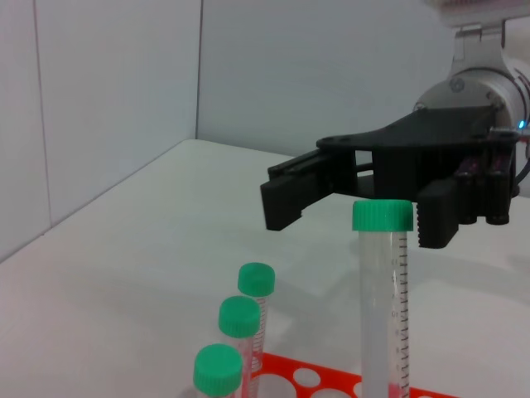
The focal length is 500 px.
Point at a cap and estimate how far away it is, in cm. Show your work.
Pixel: (218, 371)
Opposite edges: (194, 370), (241, 370)
Size in the image = 241 − 194 = 47 px
Real size ≈ 2.0 cm
Distance = focal length × real size ÷ size in the image = 500 × 2.0 ÷ 47 = 21.3 cm
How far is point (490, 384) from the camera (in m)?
0.39
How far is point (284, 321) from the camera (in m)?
0.44
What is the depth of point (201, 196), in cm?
64.9
